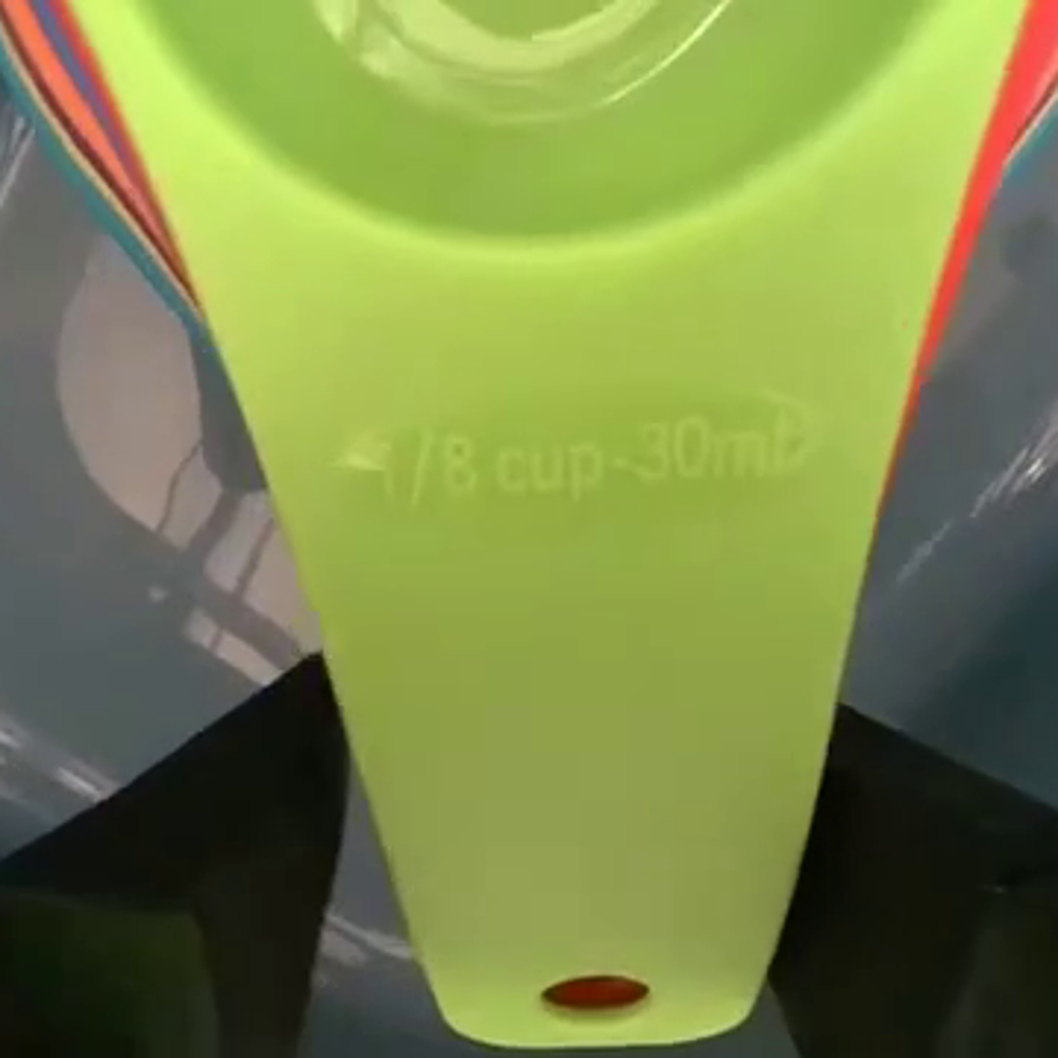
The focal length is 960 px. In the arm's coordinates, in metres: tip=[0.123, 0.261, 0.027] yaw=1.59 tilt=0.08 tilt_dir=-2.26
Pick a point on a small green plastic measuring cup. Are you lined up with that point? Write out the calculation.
Small green plastic measuring cup: pixel (571, 501)
Spot straight below the gripper: (532, 703)
Error right in the picture ≈ 0.001 m
Error up in the picture ≈ 0.035 m
Picture right, in the arm's axes = (cos(yaw), sin(yaw)) = (cos(1.59), sin(1.59)) = (-0.019, 1.000)
Picture up, in the arm's axes = (-sin(yaw), cos(yaw)) = (-1.000, -0.019)
Move = error right × picture right + error up × picture up = 0.001 × (-0.019, 1.000) + 0.035 × (-1.000, -0.019) = (-0.035, 0.000) m
Target = tip + move = (0.123, 0.261) + (-0.035, 0.000) = (0.088, 0.261) m
Length of the move = √((-0.035)² + 0.000²) = 0.035 m
Lined up (within 0.02 m)? 0.035 ≥ 0.02, so no
